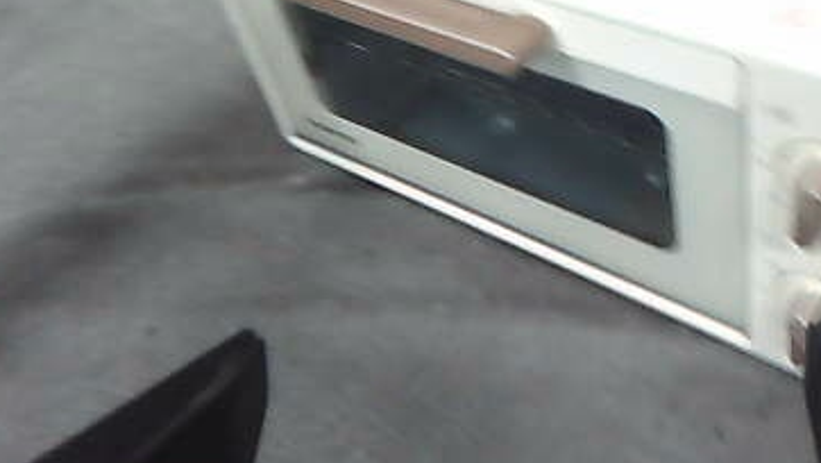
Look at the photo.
**how far ahead along the gripper direction is the handle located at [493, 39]
Use centimetres. Roughly is fine. Answer in JSON.**
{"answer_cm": 28}

**Say whether the handle is left of the gripper. Answer in JSON.**
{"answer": true}

